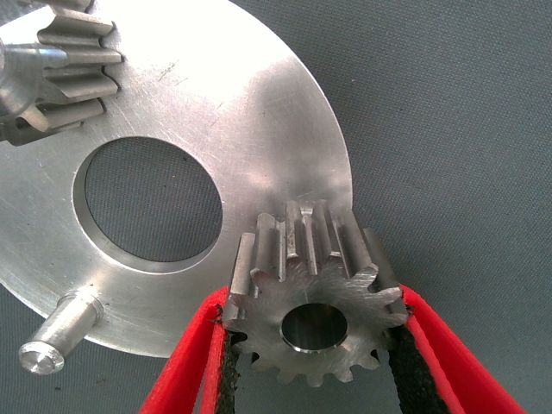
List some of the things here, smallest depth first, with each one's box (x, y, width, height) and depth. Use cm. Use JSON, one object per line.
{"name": "round metal plate", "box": [0, 0, 352, 356], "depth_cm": 9.3}
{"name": "metal pin", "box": [19, 291, 85, 84], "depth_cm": 11.8}

